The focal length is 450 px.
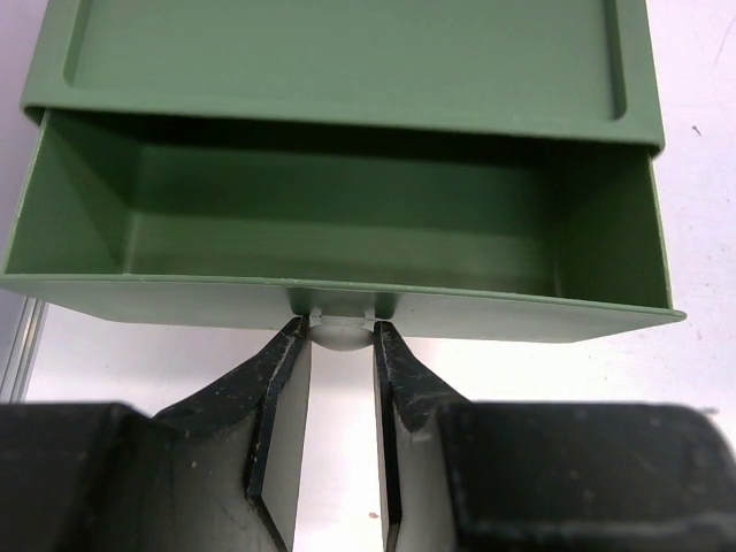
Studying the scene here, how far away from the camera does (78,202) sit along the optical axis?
5.92 inches

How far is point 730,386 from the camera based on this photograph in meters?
0.330

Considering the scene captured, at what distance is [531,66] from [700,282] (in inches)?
12.32

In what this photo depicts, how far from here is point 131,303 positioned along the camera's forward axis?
0.136m

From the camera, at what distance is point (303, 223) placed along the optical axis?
191 millimetres

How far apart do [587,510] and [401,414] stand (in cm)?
4.4

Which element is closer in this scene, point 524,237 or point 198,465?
point 198,465

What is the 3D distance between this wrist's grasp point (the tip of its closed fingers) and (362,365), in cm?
18.3

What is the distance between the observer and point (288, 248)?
0.188 m

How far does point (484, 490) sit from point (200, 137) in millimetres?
197

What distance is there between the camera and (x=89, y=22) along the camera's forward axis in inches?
5.16

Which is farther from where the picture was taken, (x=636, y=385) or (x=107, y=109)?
(x=636, y=385)

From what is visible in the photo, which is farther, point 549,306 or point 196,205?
point 196,205

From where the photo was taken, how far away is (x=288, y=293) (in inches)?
4.73

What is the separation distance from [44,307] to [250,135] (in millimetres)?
250

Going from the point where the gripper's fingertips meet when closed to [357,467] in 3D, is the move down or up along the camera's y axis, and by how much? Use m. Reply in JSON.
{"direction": "down", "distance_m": 0.112}

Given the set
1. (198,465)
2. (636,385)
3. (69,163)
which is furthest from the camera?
(636,385)

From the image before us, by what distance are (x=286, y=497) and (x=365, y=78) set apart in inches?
4.42

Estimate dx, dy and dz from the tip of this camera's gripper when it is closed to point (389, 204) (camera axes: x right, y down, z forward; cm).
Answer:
(1.8, -4.9, 4.5)

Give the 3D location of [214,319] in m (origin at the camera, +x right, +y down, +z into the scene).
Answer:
(-0.051, 0.014, 0.160)

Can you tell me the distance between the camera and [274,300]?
5.04 inches

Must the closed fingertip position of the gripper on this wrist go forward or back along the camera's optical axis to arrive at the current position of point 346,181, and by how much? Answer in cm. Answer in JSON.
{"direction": "forward", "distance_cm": 4.6}

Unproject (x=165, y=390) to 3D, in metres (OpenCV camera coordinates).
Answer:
(-0.138, 0.078, 0.319)

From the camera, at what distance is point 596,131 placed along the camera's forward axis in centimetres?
12.6

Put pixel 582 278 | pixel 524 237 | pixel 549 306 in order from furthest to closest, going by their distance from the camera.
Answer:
pixel 524 237 → pixel 582 278 → pixel 549 306

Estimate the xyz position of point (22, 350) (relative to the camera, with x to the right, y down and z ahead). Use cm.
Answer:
(-24.7, 5.1, 32.7)

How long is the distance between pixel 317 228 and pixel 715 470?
0.169m
